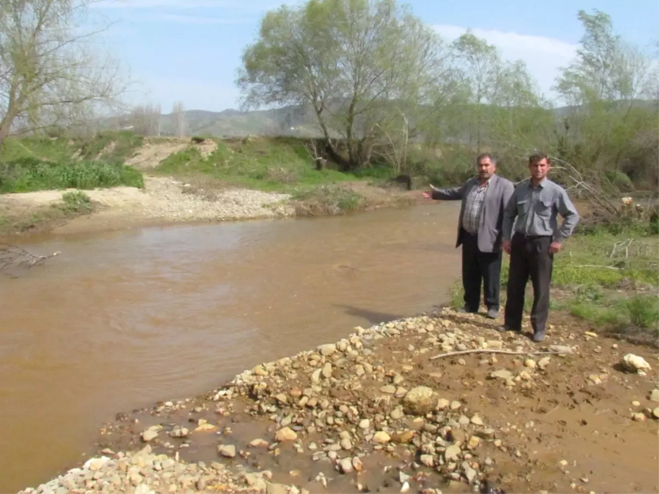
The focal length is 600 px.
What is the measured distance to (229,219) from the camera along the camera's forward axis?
17891 mm

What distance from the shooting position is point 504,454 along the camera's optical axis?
3.80 meters

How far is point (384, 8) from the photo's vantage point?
89.4 ft

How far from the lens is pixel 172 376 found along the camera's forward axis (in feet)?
19.5

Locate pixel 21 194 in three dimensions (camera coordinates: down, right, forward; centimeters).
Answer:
(-145, -852, 1655)

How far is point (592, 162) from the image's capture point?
75.6ft

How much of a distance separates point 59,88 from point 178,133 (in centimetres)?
1819

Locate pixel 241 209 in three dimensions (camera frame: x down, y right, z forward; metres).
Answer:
(-1.16, -2.77, 18.80)

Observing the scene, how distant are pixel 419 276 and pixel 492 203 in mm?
4318

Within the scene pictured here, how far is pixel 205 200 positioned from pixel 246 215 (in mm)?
1844

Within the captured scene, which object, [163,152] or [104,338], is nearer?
[104,338]

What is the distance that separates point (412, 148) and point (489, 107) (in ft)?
13.6

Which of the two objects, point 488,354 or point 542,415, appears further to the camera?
point 488,354

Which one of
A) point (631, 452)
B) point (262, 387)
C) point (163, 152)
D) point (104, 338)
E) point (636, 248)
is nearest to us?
point (631, 452)

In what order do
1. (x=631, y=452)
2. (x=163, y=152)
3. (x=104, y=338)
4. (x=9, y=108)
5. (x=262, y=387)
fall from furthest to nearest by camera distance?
(x=163, y=152)
(x=9, y=108)
(x=104, y=338)
(x=262, y=387)
(x=631, y=452)

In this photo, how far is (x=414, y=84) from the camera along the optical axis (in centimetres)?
2758

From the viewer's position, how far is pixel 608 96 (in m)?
25.8

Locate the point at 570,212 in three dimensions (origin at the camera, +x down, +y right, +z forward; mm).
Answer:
(-305, 2148, 5328)

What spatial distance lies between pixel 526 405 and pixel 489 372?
53cm

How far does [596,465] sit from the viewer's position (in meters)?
3.64

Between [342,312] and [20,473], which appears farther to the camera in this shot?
[342,312]

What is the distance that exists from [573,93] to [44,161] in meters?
21.1

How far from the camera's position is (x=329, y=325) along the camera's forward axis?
743 cm
